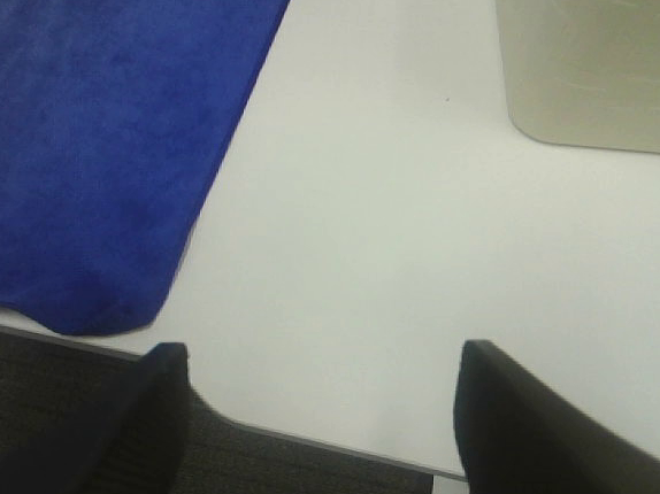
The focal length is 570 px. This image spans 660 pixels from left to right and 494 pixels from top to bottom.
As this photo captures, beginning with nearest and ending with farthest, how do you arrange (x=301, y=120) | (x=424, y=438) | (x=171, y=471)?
(x=171, y=471) → (x=424, y=438) → (x=301, y=120)

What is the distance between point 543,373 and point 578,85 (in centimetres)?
17.6

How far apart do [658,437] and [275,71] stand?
34.4 cm

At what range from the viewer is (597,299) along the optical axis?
1.163 ft

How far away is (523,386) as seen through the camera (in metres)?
0.098

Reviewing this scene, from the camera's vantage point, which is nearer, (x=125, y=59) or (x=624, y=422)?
(x=624, y=422)

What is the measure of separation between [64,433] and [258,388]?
244 mm

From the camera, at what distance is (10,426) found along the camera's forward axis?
118.7cm

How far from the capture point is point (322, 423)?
0.314 m

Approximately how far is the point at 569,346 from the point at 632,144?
158 millimetres

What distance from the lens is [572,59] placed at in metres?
0.342

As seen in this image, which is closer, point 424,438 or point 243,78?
point 424,438

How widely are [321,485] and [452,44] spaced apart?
2.922 ft

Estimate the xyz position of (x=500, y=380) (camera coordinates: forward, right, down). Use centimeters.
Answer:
(9.9, 2.9, 2.3)

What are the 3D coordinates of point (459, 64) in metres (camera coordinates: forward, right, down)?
(0.446, 0.100, -0.141)

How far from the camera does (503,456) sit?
3.82 inches

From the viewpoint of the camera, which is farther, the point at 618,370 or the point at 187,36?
the point at 187,36

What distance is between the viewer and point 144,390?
0.309ft

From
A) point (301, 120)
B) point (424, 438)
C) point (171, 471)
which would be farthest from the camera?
point (301, 120)

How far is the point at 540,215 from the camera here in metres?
0.383

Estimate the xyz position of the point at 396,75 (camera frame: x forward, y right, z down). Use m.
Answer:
(0.440, 0.051, -0.132)

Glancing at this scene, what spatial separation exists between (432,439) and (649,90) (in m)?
0.245

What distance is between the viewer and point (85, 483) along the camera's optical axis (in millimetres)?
70
